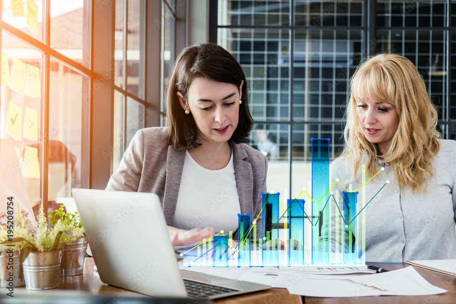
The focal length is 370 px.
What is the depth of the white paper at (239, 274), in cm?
104.7
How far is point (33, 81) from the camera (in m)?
1.396
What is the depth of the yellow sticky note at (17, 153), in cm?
126.5
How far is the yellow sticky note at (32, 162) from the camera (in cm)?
137.5
